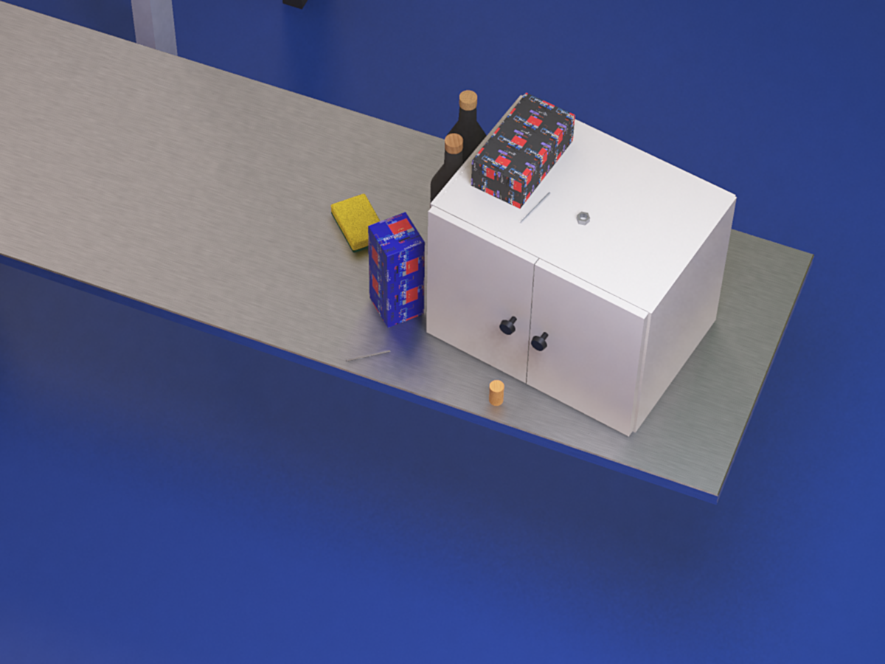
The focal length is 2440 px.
(1) whats closer to the camera the point at column 67, row 299 or the sponge at column 355, row 220
Solution: The sponge at column 355, row 220.
(2) What's the depth to the cylinder at column 496, row 392? Round it.
Solution: 13 ft.
(3) Tell me the distance from the viewpoint to the box at column 396, row 269. Round it.
Solution: 13 ft.
